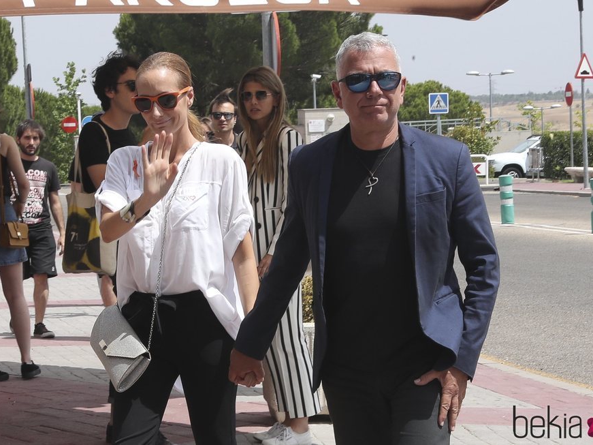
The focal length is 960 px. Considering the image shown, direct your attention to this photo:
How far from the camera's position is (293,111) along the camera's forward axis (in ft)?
142

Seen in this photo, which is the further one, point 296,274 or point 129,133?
point 129,133

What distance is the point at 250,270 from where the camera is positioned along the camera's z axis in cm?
347

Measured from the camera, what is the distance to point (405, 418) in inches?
108

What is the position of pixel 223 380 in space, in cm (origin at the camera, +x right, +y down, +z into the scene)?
(-25, 54, 328)

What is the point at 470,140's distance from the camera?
40617 mm

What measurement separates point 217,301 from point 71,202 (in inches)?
92.7

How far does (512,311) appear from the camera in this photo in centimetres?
987

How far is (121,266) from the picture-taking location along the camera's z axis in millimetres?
3409

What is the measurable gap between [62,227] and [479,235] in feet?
25.1

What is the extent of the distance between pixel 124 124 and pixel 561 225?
1460 cm

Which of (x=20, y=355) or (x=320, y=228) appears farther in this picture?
(x=20, y=355)

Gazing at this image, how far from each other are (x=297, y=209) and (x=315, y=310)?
36 cm

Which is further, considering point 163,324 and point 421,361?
point 163,324

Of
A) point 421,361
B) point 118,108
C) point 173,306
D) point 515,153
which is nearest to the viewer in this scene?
point 421,361

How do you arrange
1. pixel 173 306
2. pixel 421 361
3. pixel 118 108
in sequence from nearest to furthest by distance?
pixel 421 361 < pixel 173 306 < pixel 118 108

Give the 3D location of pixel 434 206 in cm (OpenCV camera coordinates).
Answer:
(40, -5, 279)

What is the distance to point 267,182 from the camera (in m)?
5.06

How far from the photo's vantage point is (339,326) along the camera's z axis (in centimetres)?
287

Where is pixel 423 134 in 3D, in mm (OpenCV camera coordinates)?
(390, -269, 2951)

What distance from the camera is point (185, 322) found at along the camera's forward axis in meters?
3.27

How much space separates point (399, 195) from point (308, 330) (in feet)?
8.77

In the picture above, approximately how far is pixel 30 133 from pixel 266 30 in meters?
3.51
